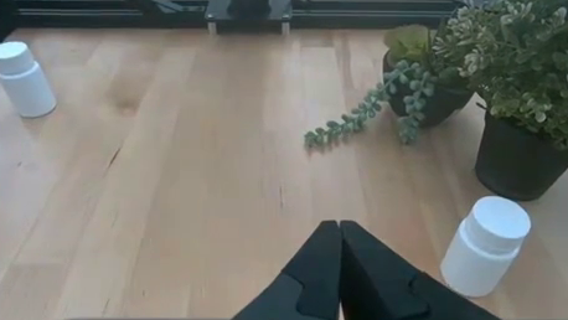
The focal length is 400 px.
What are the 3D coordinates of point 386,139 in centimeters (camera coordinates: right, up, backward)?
(10.7, 2.1, -41.8)

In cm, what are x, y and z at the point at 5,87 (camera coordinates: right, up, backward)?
(-28.7, 7.4, -42.8)

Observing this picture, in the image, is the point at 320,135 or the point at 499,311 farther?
the point at 320,135

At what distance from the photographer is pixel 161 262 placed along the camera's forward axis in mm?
311

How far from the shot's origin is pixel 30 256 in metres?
0.316

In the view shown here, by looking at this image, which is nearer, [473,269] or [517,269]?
[473,269]

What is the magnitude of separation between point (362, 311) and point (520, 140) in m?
0.286

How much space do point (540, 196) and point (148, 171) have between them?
0.362m

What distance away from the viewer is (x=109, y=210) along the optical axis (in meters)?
0.351

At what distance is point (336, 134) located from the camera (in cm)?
42.0

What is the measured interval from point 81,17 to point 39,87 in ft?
0.719

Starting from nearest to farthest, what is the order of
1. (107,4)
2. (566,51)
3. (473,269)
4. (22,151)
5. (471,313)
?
(471,313), (566,51), (473,269), (22,151), (107,4)

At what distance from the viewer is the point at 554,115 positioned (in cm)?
24.5

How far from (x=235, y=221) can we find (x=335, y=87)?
233 millimetres

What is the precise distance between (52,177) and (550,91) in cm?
40.8

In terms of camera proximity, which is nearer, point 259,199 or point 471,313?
point 471,313

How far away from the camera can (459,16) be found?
0.311 meters

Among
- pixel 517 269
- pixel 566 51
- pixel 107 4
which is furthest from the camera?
pixel 107 4

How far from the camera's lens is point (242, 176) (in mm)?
381

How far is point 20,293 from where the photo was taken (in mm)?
292

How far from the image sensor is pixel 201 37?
0.596 m

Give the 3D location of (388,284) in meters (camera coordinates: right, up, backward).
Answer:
(0.018, -0.022, -0.069)

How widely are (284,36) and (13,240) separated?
424mm
